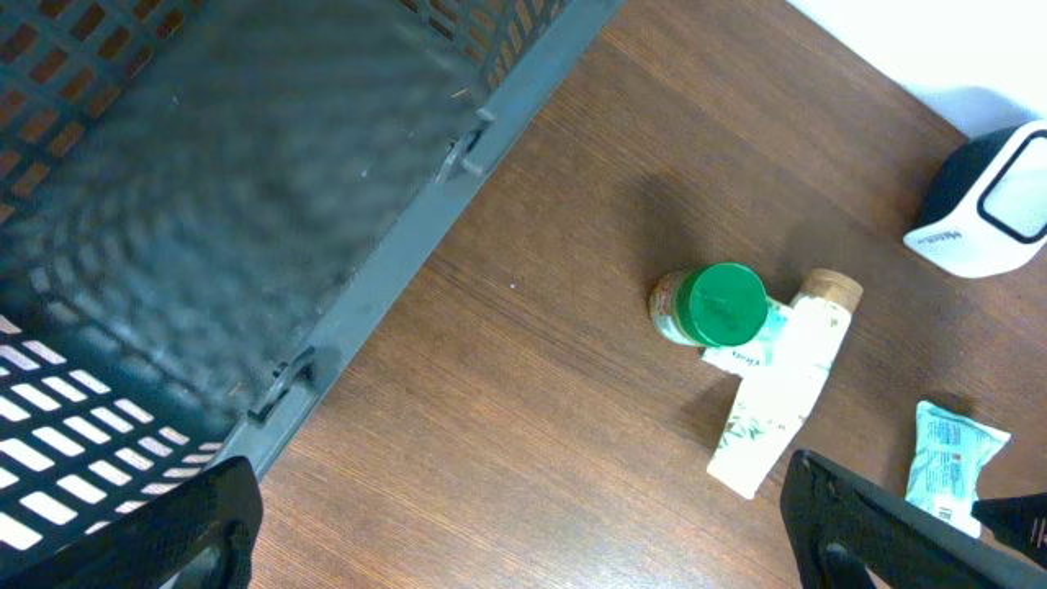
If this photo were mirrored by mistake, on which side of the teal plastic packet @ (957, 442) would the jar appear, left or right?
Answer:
Right
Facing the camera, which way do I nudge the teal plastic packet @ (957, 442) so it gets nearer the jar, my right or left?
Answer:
Right
